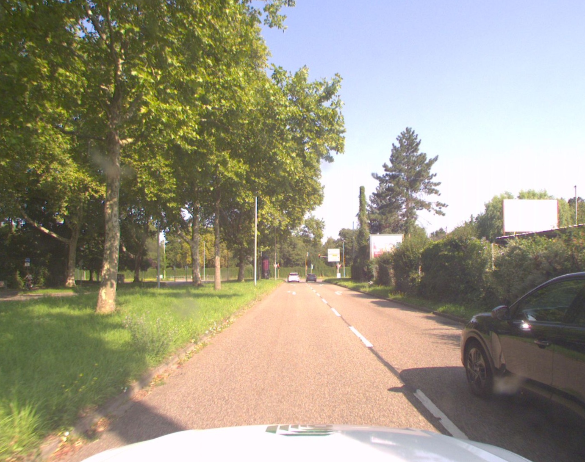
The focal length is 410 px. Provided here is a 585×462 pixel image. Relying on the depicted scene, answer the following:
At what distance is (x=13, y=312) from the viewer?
37.0ft

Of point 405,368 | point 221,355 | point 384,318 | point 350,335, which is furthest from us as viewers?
point 384,318

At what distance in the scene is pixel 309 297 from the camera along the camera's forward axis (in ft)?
78.3

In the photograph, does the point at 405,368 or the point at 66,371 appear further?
the point at 405,368

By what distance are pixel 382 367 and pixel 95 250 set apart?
2540 inches

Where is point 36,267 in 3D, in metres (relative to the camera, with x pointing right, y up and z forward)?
(-28.32, -4.04, 45.39)

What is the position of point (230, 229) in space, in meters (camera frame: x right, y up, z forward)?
(-8.06, 0.08, 54.02)

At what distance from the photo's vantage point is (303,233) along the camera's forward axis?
70.4 meters

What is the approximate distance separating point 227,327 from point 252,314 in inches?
134

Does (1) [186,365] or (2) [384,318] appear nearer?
(1) [186,365]

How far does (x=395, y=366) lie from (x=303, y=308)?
10204 mm

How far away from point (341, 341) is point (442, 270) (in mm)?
9251

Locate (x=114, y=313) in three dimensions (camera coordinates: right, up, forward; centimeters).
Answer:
(-482, -224, 1099)

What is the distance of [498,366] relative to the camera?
426 cm

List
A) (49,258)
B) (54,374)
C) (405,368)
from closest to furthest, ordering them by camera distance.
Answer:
(54,374) → (405,368) → (49,258)

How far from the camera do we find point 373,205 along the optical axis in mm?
59894

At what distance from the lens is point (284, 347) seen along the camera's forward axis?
826 centimetres

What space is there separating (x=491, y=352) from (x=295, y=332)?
6270 mm

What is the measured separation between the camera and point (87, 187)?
42.9 meters

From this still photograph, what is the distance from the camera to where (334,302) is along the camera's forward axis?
66.2 ft

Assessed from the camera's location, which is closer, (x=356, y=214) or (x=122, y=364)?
(x=122, y=364)

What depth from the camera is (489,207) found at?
49883 mm

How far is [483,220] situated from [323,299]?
3423 centimetres
